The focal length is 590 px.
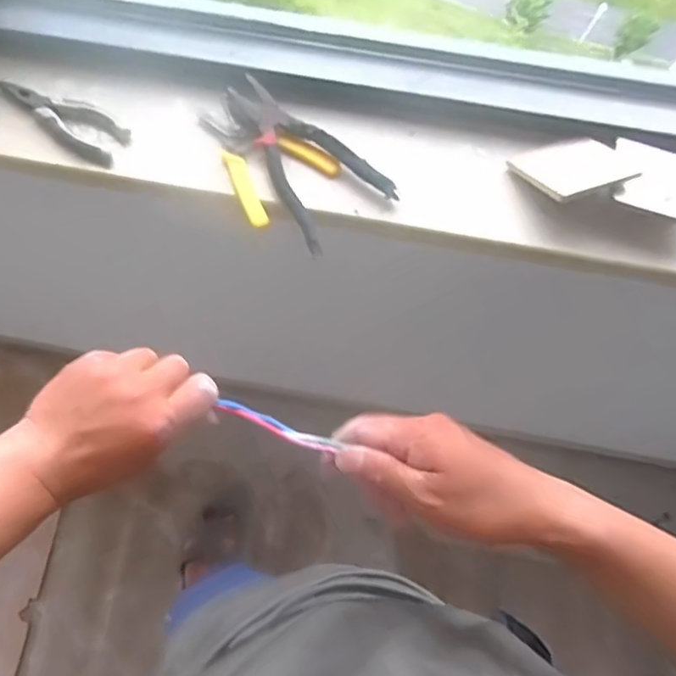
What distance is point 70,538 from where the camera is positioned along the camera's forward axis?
4.129 ft

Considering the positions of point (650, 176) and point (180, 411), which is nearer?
point (180, 411)

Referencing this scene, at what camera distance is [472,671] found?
362 millimetres

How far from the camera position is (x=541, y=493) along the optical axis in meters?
0.37

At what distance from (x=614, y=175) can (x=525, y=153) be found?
8.2 centimetres

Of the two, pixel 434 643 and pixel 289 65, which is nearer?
pixel 434 643

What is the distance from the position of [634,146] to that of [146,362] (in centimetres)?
53.4

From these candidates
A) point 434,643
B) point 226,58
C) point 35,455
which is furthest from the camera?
point 226,58

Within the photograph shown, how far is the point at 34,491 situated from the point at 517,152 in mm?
558

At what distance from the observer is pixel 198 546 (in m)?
1.31

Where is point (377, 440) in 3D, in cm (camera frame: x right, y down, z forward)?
(2.0, 6.7, 39.6)

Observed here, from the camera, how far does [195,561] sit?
4.272ft

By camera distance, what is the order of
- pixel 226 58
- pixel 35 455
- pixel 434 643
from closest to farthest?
pixel 35 455, pixel 434 643, pixel 226 58

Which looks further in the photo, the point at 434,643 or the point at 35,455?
the point at 434,643

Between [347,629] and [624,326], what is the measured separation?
1.38 metres

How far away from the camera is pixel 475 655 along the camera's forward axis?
384 millimetres

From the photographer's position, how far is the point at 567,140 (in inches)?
26.04

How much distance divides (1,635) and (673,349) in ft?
5.43

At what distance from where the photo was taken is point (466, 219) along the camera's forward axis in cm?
69.0

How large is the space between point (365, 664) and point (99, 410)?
21.6 centimetres

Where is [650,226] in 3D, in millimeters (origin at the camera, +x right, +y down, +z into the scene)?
(283, -105, 633)

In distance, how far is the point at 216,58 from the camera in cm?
60.6

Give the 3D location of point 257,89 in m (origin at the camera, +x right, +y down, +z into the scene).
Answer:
(-0.089, -0.256, 0.607)
